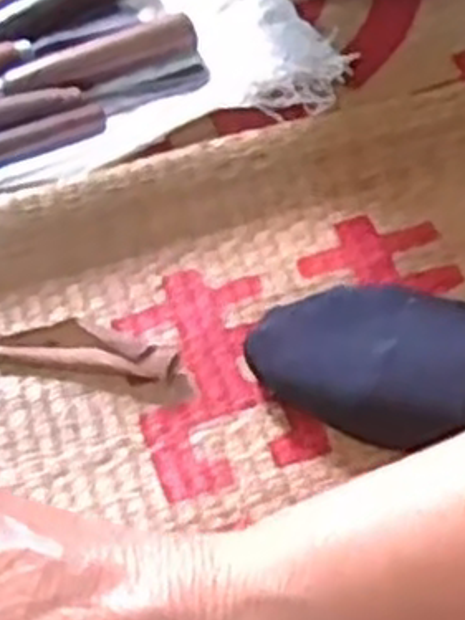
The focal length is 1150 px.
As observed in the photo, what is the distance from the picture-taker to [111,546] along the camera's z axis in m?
0.304

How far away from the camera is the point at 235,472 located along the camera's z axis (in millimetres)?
495

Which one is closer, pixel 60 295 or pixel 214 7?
pixel 60 295

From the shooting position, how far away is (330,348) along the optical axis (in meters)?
0.489

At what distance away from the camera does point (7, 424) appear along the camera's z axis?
1.635 feet

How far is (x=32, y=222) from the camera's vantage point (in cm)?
53.3

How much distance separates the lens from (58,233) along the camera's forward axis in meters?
0.538

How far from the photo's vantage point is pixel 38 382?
51.0 centimetres

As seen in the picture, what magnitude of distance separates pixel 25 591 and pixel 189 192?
0.955 feet

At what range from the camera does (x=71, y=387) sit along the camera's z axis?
511mm

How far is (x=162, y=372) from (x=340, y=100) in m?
0.188

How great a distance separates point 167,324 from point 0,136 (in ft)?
0.435

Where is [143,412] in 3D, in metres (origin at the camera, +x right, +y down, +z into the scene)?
(-0.039, 0.045, 0.508)

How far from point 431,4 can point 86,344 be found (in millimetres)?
292

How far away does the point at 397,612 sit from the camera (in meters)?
0.299

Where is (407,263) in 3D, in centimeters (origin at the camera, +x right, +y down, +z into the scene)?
(8.2, -2.2, 55.6)

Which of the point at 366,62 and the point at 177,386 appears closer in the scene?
the point at 177,386

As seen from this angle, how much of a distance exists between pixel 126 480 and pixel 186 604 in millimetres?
201

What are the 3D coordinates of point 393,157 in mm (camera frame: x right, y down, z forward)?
(79, -76, 581)

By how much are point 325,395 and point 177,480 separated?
71 mm
